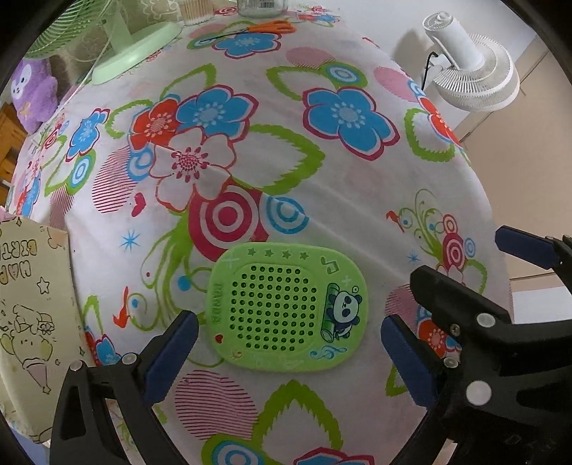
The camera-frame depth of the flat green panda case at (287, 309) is 11.5 centimeters.
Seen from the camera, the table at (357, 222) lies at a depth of 13.3 centimeters.
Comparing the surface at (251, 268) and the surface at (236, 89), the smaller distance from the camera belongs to the surface at (251, 268).
